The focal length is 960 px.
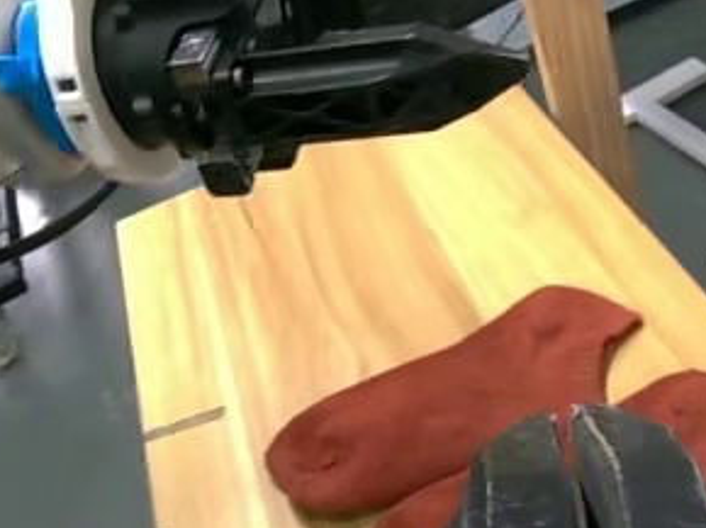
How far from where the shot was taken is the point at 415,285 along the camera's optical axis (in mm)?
546

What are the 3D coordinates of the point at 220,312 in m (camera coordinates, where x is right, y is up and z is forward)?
(-0.078, -0.030, 0.587)

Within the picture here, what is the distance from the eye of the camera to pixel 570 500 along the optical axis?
0.244ft

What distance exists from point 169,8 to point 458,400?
0.250 m

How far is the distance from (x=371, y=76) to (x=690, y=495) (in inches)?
7.36

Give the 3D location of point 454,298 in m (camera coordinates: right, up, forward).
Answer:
(0.056, -0.019, 0.525)

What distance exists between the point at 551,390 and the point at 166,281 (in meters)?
0.289

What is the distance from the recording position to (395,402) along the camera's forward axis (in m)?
0.461

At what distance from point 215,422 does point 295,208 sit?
0.185 m

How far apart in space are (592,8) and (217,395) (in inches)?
12.71

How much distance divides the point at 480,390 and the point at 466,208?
16.2 cm

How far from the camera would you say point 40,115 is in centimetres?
28.8

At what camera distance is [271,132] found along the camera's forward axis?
26.5 cm

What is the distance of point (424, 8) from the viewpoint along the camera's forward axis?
0.291m

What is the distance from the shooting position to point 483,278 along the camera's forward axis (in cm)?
52.9

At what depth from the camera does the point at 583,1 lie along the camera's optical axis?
58.0 centimetres

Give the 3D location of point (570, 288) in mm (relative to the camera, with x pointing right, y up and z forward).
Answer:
(113, -12, 486)

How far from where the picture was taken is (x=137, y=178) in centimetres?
29.1
